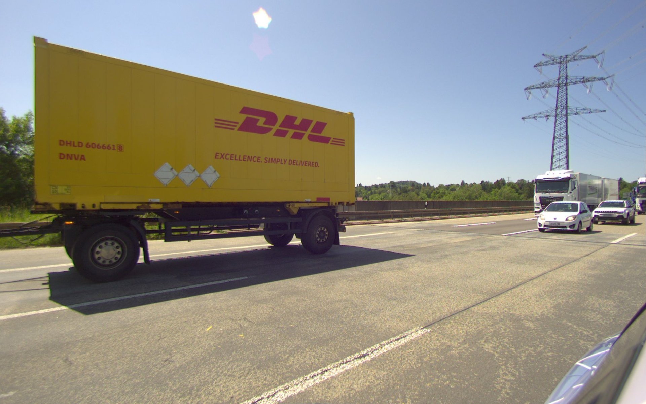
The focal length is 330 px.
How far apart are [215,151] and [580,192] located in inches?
1125

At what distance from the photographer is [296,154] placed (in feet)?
28.7

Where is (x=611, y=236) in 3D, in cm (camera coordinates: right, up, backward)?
(1162, -147, -1328)

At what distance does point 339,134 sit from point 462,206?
84.6ft

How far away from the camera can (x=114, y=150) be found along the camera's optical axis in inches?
241

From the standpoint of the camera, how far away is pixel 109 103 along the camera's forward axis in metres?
6.07

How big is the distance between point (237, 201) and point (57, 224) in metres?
3.50

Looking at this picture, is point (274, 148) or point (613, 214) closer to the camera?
point (274, 148)

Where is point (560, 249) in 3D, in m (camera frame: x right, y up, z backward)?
(7.08, -1.44, -9.79)

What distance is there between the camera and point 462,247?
10239 mm

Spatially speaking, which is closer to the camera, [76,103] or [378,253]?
[76,103]

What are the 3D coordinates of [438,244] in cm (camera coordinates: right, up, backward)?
(401, -148, -1121)

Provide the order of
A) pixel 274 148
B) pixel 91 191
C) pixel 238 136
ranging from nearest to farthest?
pixel 91 191
pixel 238 136
pixel 274 148

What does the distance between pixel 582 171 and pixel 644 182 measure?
17.1m

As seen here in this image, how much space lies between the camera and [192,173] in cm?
704

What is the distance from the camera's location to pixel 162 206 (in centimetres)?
673

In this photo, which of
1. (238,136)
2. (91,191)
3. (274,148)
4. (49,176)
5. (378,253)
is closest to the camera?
(49,176)

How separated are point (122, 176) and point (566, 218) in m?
17.3

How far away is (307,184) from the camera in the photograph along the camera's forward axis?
8.97 meters

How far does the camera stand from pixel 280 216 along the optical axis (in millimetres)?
9202

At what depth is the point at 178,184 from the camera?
685 cm

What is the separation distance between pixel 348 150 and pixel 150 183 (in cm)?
553
